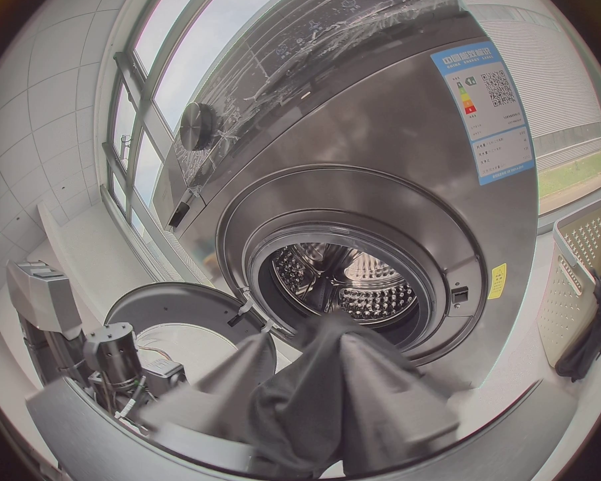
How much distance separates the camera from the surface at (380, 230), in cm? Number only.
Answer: 17.3
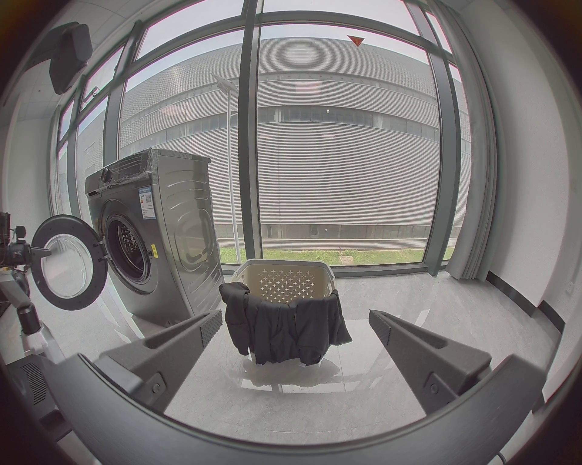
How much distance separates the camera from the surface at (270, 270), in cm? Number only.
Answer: 71.7
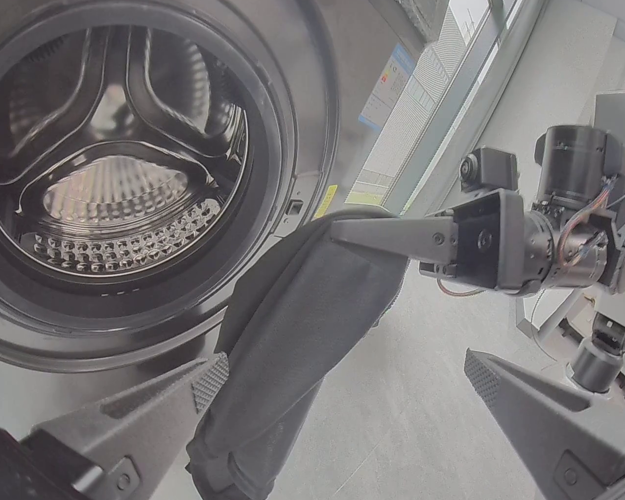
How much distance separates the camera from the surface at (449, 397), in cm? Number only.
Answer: 74.8
